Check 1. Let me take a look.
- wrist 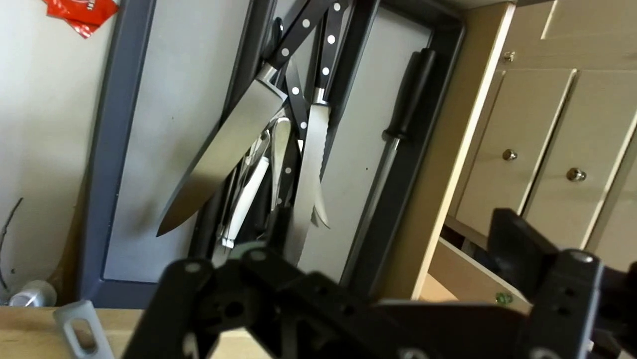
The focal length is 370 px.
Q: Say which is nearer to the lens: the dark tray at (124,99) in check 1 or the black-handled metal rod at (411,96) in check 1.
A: dark tray
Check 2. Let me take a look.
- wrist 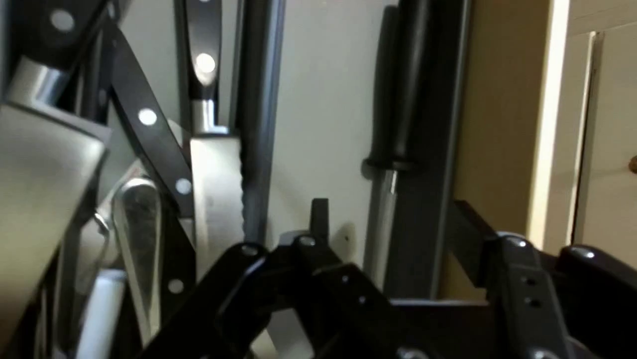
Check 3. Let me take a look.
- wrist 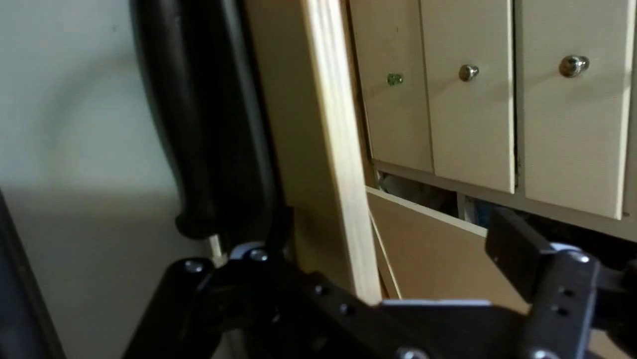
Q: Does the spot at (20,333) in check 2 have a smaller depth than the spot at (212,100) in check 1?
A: yes
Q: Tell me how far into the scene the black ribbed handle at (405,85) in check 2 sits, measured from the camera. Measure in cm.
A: 22.5
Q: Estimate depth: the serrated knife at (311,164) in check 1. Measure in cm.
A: 43.8
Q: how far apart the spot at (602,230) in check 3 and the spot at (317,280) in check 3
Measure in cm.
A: 62.4
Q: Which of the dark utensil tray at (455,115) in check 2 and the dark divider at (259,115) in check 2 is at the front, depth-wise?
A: dark divider
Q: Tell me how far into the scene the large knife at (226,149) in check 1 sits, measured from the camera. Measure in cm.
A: 39.5
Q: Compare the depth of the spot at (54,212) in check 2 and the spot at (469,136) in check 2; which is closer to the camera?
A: spot at (54,212) in check 2
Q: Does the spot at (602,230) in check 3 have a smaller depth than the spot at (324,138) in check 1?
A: no
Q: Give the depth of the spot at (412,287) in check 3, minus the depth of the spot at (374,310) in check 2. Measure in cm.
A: 81.4
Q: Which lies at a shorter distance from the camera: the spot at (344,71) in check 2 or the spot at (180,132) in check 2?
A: spot at (180,132) in check 2
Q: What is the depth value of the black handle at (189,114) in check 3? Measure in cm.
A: 15.8
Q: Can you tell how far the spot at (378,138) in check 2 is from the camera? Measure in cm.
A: 24.5
